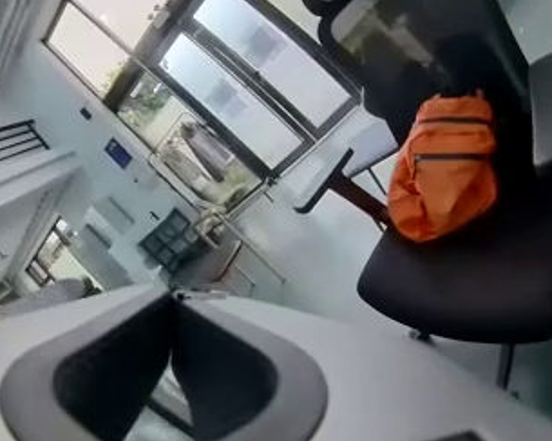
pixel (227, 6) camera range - 269 cm.
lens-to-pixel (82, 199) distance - 379 cm.
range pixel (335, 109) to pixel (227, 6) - 185 cm.
